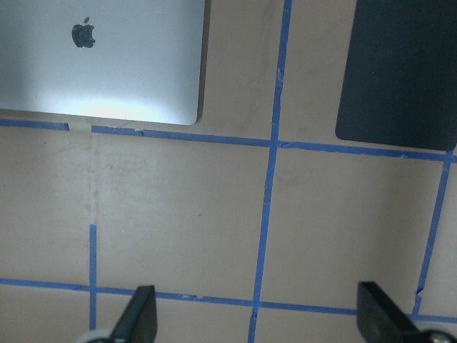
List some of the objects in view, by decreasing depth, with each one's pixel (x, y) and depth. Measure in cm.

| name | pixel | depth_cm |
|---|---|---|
| black rectangular mat | [400, 87] | 42.9 |
| silver laptop | [135, 60] | 42.7 |

